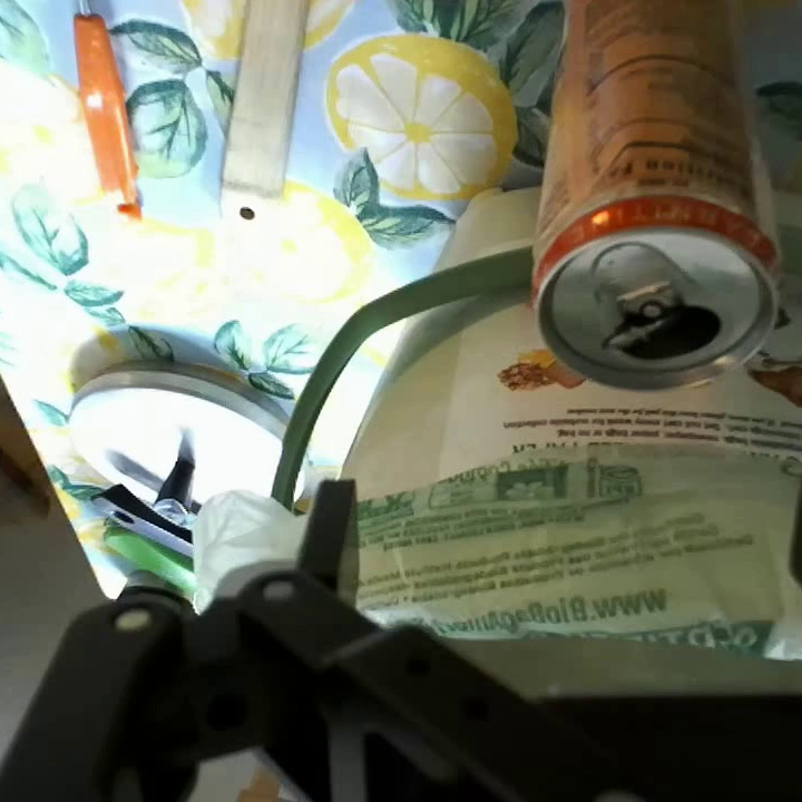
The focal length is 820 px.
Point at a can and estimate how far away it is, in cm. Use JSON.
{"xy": [657, 254], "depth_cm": 17.7}
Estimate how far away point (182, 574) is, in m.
0.66
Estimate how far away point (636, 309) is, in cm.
19.0
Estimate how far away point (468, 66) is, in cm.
30.3
